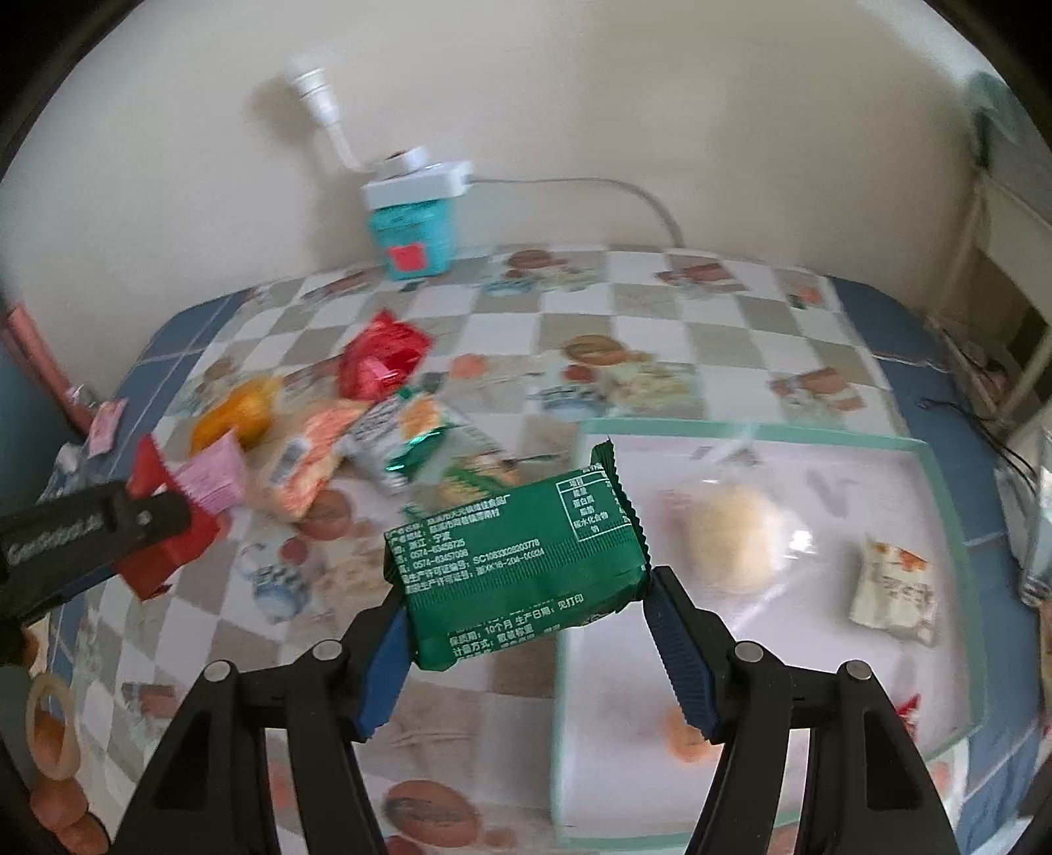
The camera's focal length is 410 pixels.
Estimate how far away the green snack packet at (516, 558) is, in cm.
11.0
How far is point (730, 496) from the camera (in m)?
0.197
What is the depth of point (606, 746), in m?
0.160
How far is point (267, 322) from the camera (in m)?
0.406
